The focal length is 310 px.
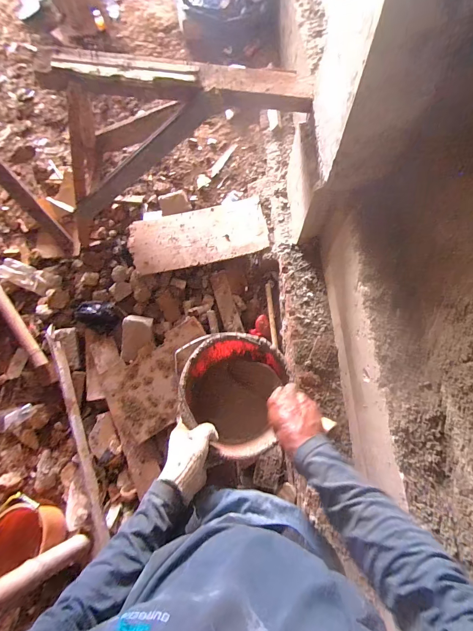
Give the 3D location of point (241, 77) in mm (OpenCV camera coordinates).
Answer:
(17, -844, 1093)

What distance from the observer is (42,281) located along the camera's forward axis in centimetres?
152.8

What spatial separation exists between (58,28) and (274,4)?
1.375 meters

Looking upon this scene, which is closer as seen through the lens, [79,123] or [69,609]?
[69,609]

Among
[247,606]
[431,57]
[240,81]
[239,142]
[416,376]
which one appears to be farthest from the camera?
[239,142]

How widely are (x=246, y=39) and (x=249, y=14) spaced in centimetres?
12.3

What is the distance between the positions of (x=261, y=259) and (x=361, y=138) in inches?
28.30

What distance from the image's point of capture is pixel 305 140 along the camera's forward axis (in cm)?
114.9

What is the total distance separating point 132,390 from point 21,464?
593 mm

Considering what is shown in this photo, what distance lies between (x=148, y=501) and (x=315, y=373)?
808mm

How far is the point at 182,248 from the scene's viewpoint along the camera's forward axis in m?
1.514

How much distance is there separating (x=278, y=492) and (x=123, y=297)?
1113 mm

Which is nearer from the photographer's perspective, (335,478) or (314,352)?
(335,478)

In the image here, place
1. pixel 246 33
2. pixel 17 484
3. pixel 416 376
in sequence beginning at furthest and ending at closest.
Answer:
1. pixel 246 33
2. pixel 17 484
3. pixel 416 376

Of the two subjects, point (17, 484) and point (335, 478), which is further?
point (17, 484)

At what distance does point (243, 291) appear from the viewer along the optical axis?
4.935 ft

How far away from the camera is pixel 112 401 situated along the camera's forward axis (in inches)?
52.62

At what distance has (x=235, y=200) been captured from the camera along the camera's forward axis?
1.576m

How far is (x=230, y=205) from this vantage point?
5.093ft

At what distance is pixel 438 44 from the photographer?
0.624 m

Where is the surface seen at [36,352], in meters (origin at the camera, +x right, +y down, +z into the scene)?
(-0.920, 0.170, 1.418)

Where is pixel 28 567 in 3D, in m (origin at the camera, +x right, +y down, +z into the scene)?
(-0.681, 0.822, 1.009)

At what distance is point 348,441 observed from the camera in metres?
1.055
